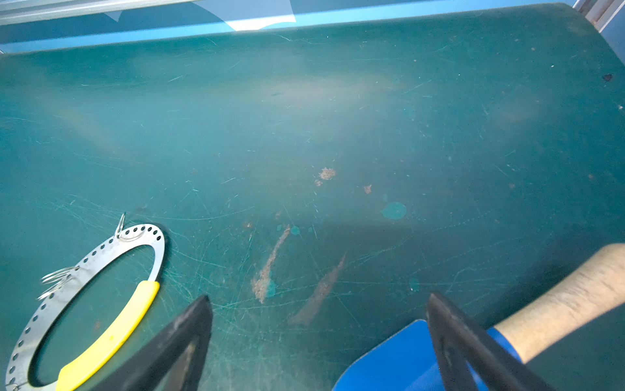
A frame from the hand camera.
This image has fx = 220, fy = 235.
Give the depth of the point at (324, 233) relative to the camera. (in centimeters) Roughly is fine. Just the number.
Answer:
18
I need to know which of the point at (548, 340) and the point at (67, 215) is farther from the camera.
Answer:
point at (67, 215)
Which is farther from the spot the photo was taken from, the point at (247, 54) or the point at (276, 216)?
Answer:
point at (247, 54)
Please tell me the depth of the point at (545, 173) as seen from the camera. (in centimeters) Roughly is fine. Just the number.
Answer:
18
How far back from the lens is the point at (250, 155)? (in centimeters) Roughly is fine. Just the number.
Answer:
24
